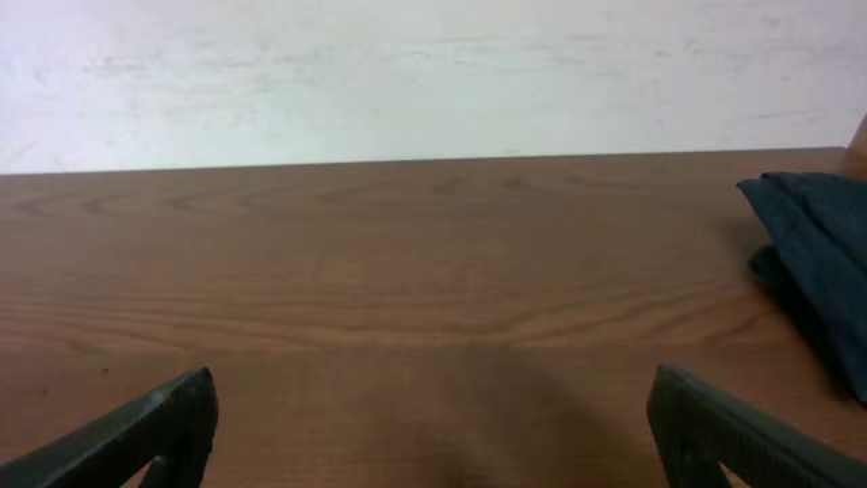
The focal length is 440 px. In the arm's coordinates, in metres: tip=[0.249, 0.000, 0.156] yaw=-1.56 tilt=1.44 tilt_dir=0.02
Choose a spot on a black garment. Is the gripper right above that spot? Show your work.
Black garment: pixel (808, 205)
Spot straight below the gripper: below the image
Offset right in the image ≈ 0.269 m
Offset up in the image ≈ 0.223 m
Image right, in the arm's axes = (cos(yaw), sin(yaw)) = (cos(-1.56), sin(-1.56)) = (0.011, -1.000)
Image up, in the arm's axes = (-sin(yaw), cos(yaw)) = (1.000, 0.011)
Move = offset right × image right + offset up × image up = 0.269 × (0.011, -1.000) + 0.223 × (1.000, 0.011) = (0.226, -0.267) m
New position = tip + move = (0.249, 0.000) + (0.226, -0.267) = (0.475, -0.267) m
Distance to move = √(0.226² + (-0.267)²) = 0.350 m
Lined up (within 0.02 m)? 0.350 ≥ 0.02, so no
